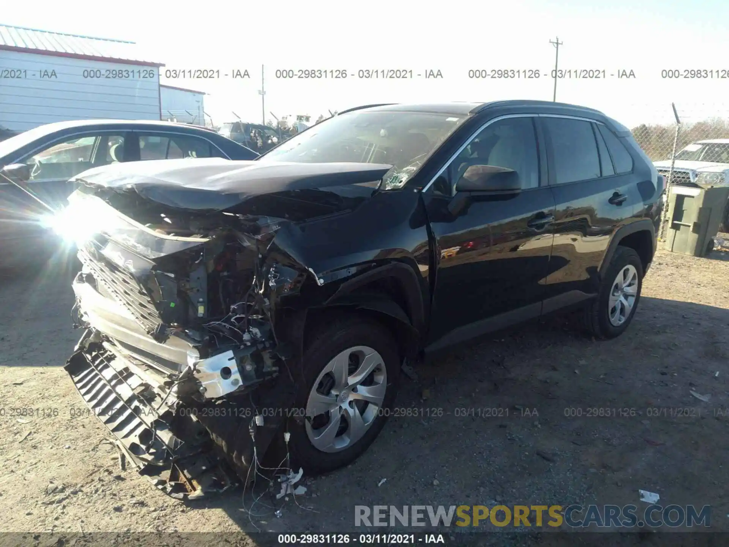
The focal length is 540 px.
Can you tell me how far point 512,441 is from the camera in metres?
3.46

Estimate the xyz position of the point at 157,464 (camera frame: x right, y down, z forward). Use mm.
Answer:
(-1009, 930, 2654)

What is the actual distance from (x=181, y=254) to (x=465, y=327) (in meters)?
1.94

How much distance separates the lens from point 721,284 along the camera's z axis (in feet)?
23.8

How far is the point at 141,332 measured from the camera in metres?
2.79

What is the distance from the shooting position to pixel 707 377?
4414 millimetres

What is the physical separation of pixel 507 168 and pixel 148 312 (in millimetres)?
2405

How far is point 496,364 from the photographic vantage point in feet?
14.9

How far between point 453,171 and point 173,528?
2.51 meters

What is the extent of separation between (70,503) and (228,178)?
6.07 ft

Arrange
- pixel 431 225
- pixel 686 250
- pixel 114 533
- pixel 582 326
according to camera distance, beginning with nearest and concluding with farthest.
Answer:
pixel 114 533 → pixel 431 225 → pixel 582 326 → pixel 686 250

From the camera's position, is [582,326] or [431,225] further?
[582,326]

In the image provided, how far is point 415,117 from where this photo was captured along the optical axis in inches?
153

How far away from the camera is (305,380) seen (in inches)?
106

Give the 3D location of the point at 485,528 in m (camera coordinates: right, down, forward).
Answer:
(0.61, 1.28, 2.74)

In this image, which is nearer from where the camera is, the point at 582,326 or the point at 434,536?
the point at 434,536

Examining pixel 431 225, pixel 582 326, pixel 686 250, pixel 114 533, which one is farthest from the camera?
pixel 686 250

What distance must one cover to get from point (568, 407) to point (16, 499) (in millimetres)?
3444

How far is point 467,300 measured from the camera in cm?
353

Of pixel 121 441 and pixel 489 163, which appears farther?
pixel 489 163

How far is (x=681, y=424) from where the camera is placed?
146 inches

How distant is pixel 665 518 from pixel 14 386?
167 inches

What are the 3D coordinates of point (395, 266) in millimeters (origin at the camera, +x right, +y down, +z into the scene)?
(172, -39, 2986)
